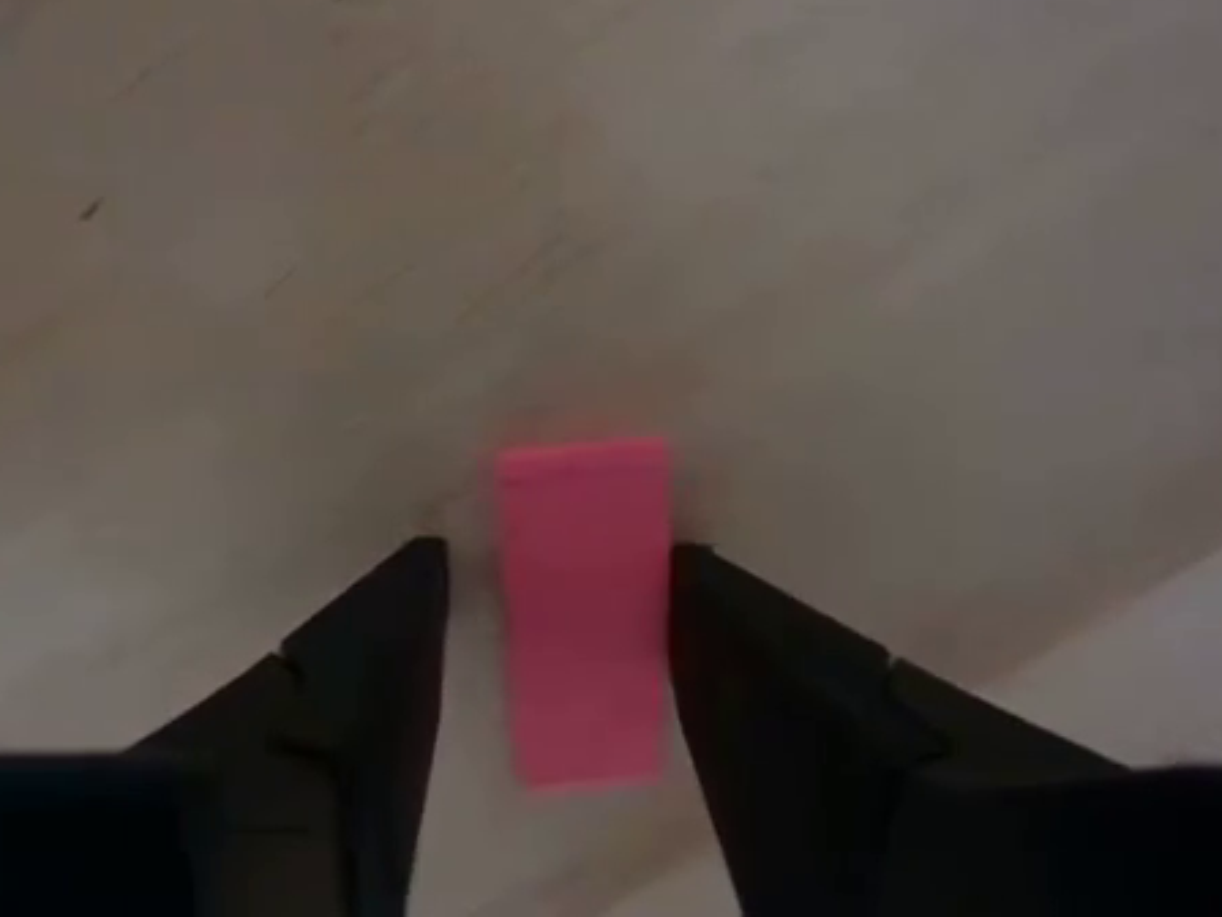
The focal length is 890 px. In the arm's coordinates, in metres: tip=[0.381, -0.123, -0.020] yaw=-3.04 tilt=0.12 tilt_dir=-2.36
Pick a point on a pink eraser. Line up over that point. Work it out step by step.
Pink eraser: pixel (579, 607)
Spot straight below the gripper: (564, 587)
Gap right in the picture ≈ -0.001 m
Gap up in the picture ≈ 0.003 m
Picture right, in the arm's axes = (cos(yaw), sin(yaw)) = (cos(-3.04), sin(-3.04)) = (-0.995, -0.101)
Picture up, in the arm's axes = (-sin(yaw), cos(yaw)) = (0.101, -0.995)
Move = gap right × picture right + gap up × picture up = -0.001 × (-0.995, -0.101) + 0.003 × (0.101, -0.995) = (0.001, -0.003) m
New position = tip + move = (0.381, -0.123) + (0.001, -0.003) = (0.382, -0.126) m
Distance to move = √(0.001² + (-0.003)²) = 0.003 m
Lined up already (within 0.02 m)? 0.003 < 0.02, so yes
